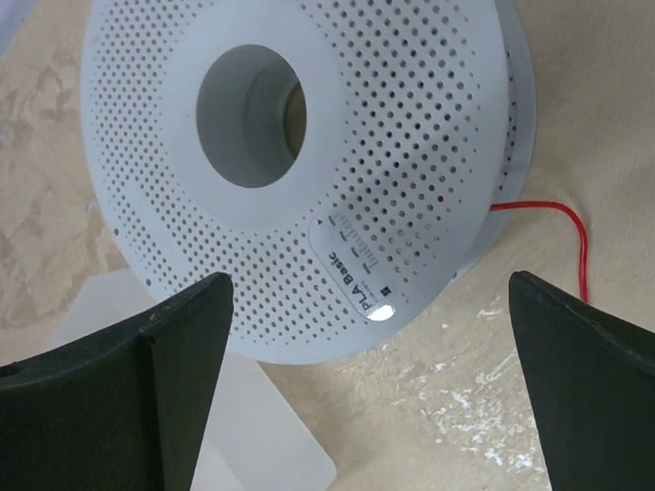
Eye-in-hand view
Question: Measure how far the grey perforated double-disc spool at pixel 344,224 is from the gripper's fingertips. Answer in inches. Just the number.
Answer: 1.2

